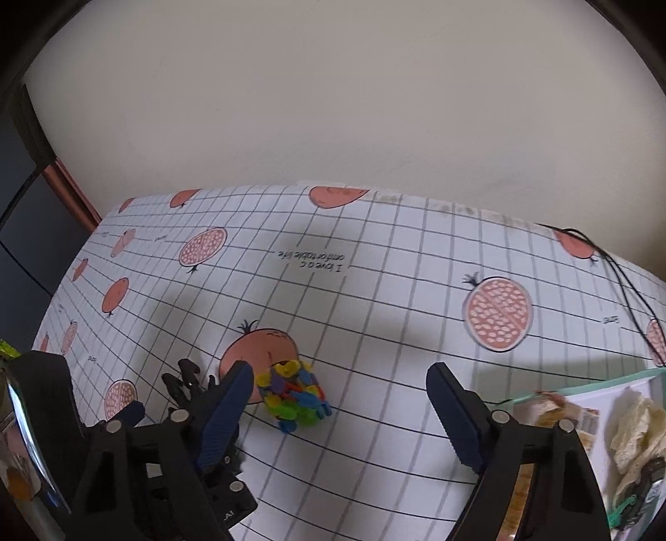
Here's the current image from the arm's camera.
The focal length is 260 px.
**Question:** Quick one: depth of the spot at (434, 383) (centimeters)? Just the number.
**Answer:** 9.8

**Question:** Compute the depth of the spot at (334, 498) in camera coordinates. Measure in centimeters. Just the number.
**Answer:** 12.7

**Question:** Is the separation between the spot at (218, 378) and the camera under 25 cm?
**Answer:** Yes.

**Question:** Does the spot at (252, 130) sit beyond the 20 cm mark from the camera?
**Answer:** Yes.

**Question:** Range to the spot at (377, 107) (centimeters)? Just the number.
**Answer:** 22.2

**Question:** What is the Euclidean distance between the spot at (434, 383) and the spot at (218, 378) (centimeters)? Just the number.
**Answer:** 16.7

